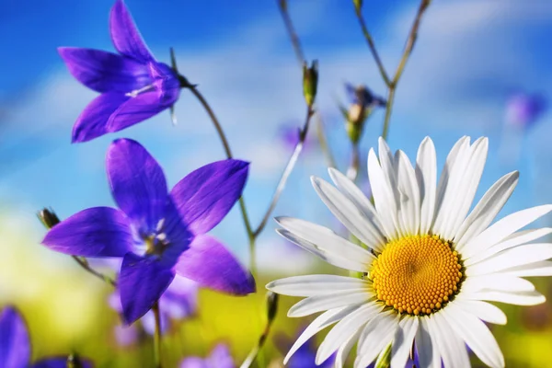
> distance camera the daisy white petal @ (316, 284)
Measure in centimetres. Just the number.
17.1
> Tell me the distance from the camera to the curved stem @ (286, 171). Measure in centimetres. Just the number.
20.3
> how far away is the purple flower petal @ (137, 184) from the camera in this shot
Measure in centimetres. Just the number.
17.8
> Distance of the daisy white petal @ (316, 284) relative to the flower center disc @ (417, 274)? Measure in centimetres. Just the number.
1.7
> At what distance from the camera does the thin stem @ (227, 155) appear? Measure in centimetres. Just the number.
19.2
